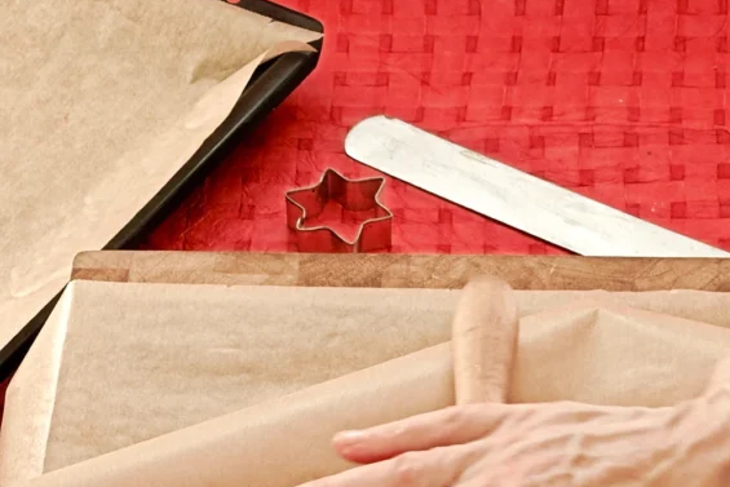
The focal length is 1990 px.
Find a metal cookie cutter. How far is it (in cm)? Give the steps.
Pixel: (345, 227)
Edges: (287, 215), (390, 218)
Apparent size = √((390 − 287)² + (218 − 215)²) = 103 px
Actual size ≈ 4.0 cm
Depth = focal length × actual size ÷ apparent size = 1990 × 4.0 ÷ 103 = 77.3 cm
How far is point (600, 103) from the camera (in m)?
0.845
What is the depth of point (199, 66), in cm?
78.8
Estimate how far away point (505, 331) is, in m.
0.628
